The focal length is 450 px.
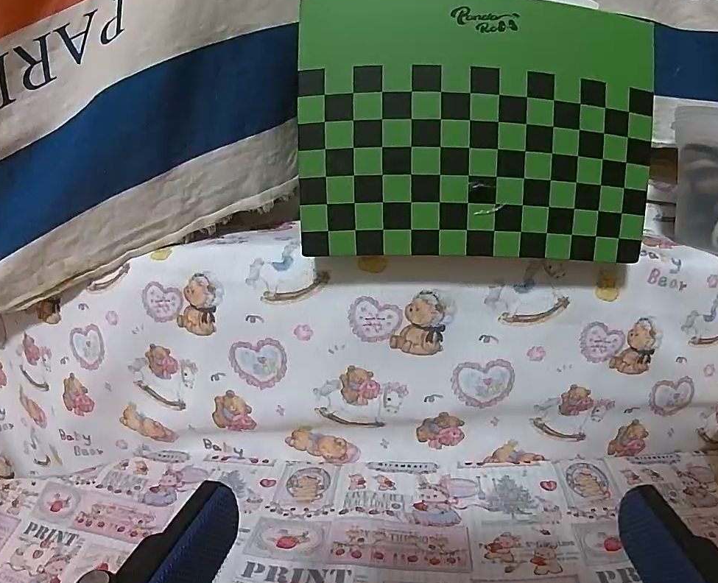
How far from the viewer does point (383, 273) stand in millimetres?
236

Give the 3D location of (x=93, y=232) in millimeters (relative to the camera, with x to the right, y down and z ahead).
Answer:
(-163, -40, 241)

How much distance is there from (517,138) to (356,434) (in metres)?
0.193

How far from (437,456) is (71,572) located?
9.36 inches

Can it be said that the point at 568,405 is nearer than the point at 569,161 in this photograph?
No

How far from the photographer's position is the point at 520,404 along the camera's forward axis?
0.807ft

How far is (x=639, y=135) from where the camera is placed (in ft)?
0.589

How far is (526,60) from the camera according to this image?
177mm

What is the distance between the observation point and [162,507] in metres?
0.234

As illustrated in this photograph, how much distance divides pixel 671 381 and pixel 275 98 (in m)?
0.302

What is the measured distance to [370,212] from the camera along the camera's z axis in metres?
0.208

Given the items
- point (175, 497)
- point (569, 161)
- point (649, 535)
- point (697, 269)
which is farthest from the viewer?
point (175, 497)

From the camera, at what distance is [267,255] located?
0.247m

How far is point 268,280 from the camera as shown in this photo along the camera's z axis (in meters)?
0.245

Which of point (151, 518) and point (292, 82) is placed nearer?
point (151, 518)

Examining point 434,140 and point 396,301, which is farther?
point 396,301

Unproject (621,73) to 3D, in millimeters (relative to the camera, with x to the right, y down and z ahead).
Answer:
(118, -110, 171)

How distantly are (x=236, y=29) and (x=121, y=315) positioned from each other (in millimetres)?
183

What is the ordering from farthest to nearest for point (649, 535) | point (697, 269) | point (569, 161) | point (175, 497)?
point (175, 497), point (697, 269), point (569, 161), point (649, 535)

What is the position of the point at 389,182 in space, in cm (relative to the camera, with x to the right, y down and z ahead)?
(1.3, -5.0, 20.3)

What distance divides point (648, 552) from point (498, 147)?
17.2 cm

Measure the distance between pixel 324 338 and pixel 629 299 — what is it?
0.572 feet

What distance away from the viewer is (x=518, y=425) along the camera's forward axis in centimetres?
25.6
